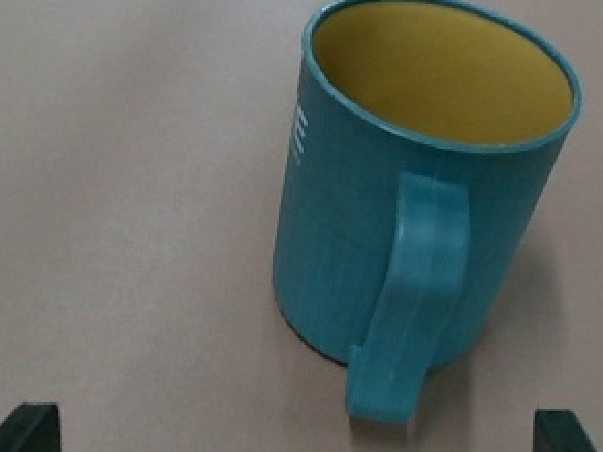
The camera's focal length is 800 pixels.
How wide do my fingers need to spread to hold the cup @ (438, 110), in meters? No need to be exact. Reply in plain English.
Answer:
The estimated width of the cup @ (438, 110) is 0.07 meters.
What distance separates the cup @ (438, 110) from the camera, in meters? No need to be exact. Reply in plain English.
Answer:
From the lens, the cup @ (438, 110) is about 0.27 meters away.
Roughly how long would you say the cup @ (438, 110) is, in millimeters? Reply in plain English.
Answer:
Judging from the image, the cup @ (438, 110) is about 119 millimeters long.
